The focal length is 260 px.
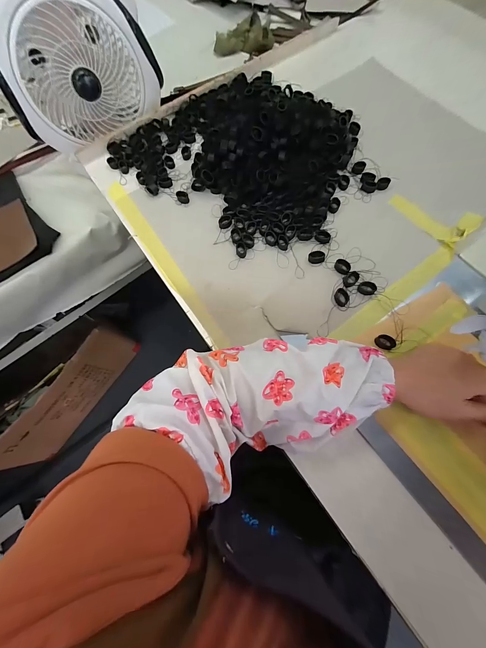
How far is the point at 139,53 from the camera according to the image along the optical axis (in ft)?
1.45

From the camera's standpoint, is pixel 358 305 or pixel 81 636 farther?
pixel 358 305

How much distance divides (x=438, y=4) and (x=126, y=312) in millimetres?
1399

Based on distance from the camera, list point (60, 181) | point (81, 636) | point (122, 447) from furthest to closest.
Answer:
point (60, 181), point (122, 447), point (81, 636)

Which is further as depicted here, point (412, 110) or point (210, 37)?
point (210, 37)

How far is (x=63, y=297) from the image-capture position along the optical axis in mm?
584

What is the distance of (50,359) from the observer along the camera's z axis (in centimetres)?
121.3

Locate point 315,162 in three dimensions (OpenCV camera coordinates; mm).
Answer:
(107, -239, 392)

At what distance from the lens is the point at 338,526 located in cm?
26.1

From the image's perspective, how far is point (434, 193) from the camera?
17.62 inches

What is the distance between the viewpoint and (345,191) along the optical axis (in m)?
0.40

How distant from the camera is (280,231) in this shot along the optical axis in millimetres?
368

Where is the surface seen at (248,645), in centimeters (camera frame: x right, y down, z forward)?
(0.3, 18.2, 15.0)

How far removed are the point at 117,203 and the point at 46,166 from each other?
0.31m

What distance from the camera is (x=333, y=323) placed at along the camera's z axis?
12.77 inches

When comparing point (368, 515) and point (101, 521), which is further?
point (368, 515)

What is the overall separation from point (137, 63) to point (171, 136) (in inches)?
5.34

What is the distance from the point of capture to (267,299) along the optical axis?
0.34m

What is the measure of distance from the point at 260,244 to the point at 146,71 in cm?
39.6

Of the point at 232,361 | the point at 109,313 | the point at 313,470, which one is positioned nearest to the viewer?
the point at 232,361

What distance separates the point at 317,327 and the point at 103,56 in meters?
0.54

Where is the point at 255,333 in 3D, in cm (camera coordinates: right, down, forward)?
(1.5, 1.2, 32.9)

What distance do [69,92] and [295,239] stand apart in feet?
1.46
